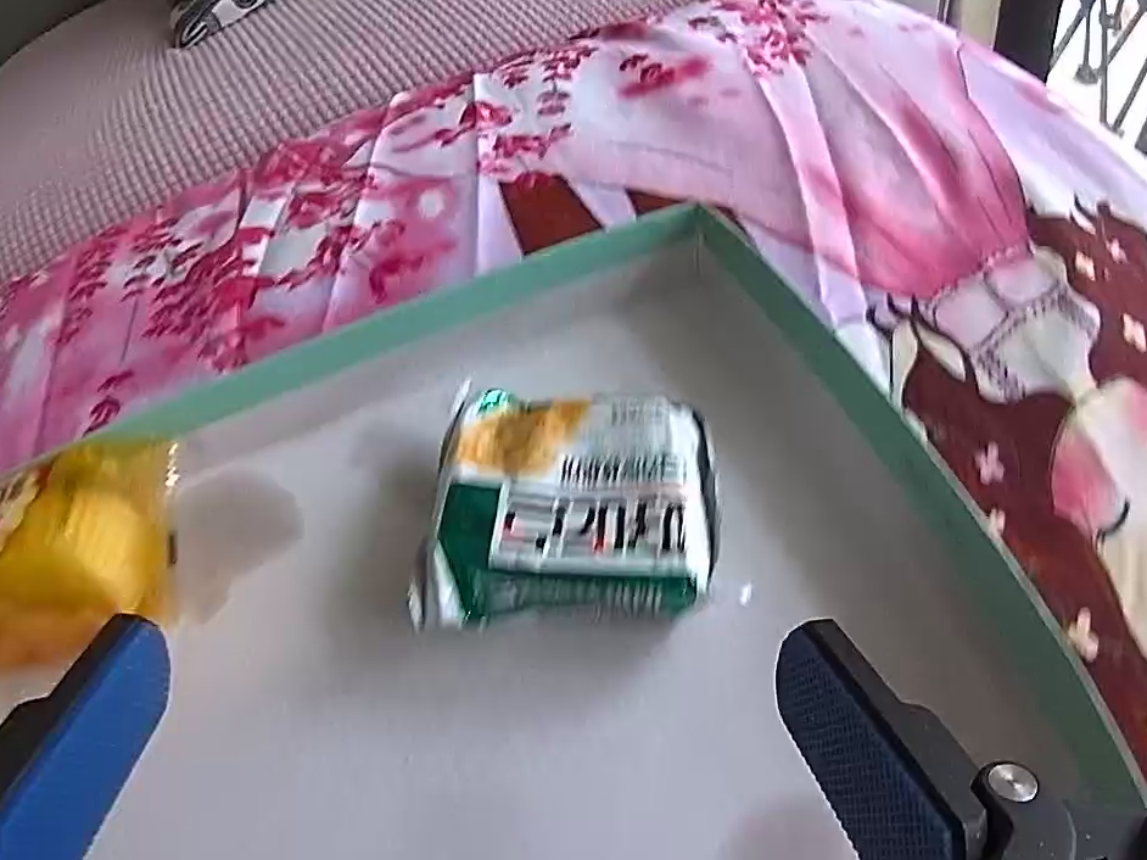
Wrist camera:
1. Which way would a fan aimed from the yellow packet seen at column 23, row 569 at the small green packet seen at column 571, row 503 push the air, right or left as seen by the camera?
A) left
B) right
B
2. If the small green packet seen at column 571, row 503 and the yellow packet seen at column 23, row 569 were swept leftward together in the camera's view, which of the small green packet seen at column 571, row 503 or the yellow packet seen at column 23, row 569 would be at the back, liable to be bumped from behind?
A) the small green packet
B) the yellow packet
A
